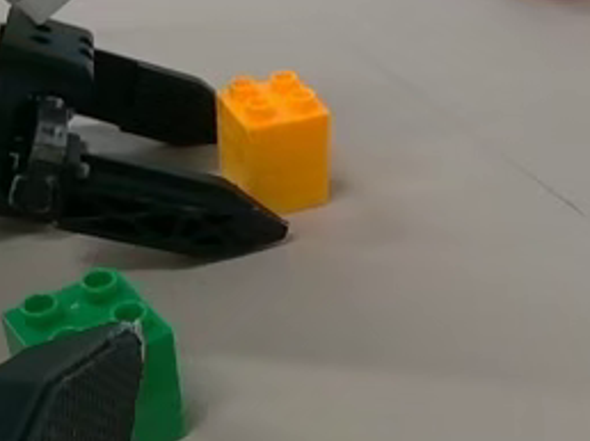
Q: So how far away from us is point [499, 225] in this picture (cm)? No need to be exact. Leave out the unit.
A: 32
Q: Which one is more distant from the lens: point [202, 87] or point [181, 241]?
A: point [202, 87]
Q: quick q: point [316, 37] farther from cam than point [456, 243]?
A: yes
Q: How far is point [330, 298] from where the picture was taken (cm)? No need to be exact. Leave out the unit.
A: 28
Q: Check whether the distance from the camera to point [465, 373] is below 50 centimetres.
A: yes
Q: Point [330, 298] is how far from point [499, 225] (cm)? No need to be exact. Leave out the unit.
A: 8
Q: Point [456, 243] to point [181, 241], how far (cm)? No need to be exact. Leave out the unit.
A: 9
